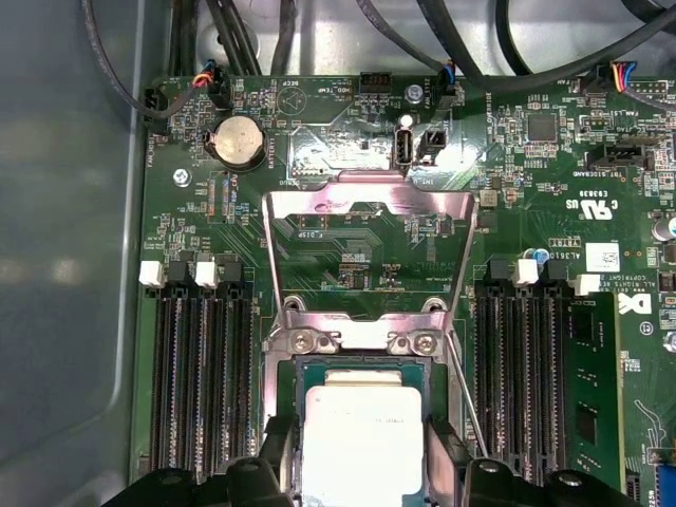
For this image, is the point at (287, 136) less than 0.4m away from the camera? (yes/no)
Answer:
Yes.
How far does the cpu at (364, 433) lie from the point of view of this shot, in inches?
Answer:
5.9in.
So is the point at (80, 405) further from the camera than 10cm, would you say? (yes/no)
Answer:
Yes.
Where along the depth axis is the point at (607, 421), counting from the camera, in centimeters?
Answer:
13.2cm.
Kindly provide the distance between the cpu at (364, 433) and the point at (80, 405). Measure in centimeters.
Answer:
9.7cm.
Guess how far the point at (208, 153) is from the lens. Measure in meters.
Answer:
0.171m.
